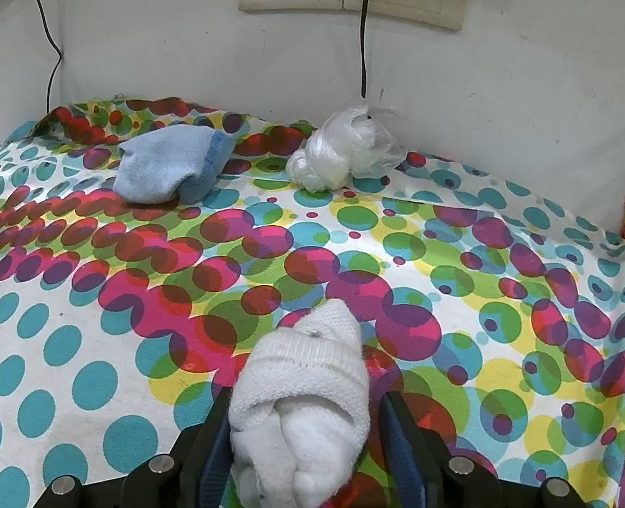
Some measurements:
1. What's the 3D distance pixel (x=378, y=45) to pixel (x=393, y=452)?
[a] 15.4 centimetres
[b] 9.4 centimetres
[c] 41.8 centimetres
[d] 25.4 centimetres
d
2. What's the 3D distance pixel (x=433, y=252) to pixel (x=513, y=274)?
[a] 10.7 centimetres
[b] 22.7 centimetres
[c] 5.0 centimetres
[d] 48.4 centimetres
c
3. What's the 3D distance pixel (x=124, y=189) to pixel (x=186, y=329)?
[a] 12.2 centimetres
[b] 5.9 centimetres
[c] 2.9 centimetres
a
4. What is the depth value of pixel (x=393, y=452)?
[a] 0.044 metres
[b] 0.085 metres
b
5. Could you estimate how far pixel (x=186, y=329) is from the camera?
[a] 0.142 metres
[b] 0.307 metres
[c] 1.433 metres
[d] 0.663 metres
a
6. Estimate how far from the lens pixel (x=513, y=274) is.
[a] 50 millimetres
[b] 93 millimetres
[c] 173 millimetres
c
